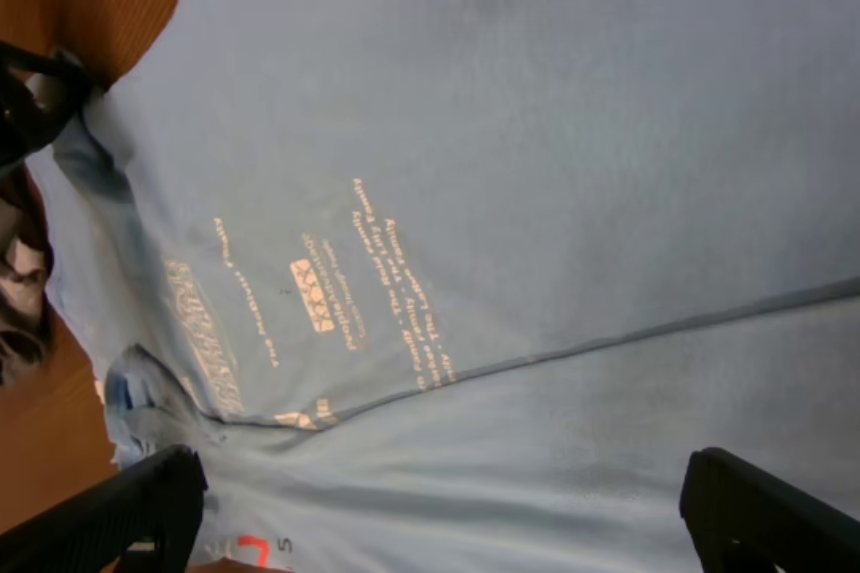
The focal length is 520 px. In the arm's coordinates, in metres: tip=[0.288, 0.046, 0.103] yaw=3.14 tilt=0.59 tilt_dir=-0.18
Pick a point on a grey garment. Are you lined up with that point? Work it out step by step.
Grey garment: at (508, 471)
Going straight down, the gripper lands at: (618, 298)
Error right in the image ≈ -0.039 m
Error up in the image ≈ -0.092 m
Image right, in the arm's axes = (cos(yaw), sin(yaw)) = (cos(3.14), sin(3.14)) = (-1.000, 0.002)
Image up, in the arm's axes = (-sin(yaw), cos(yaw)) = (-0.002, -1.000)
Move = error right * image right + error up * image up = -0.039 * (-1.000, 0.002) + (-0.092) * (-0.002, -1.000) = (0.039, 0.092) m
New position = tip + move = (0.288, 0.046) + (0.039, 0.092) = (0.327, 0.138) m
Distance to move = sqrt(0.039^2 + 0.092^2) = 0.100 m
Lined up (within 0.02 m)? 0.100 >= 0.02, so no
